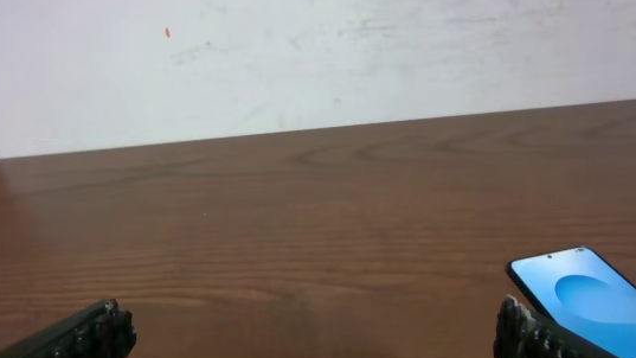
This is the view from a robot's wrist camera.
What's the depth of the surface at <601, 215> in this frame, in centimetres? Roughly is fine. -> 37
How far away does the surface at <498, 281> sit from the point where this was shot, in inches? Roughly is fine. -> 12
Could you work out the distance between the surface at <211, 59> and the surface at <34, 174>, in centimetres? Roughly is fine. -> 32
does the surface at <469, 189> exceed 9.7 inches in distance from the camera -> yes
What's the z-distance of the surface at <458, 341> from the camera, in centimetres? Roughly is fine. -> 27
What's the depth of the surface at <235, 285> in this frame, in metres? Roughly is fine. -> 0.33
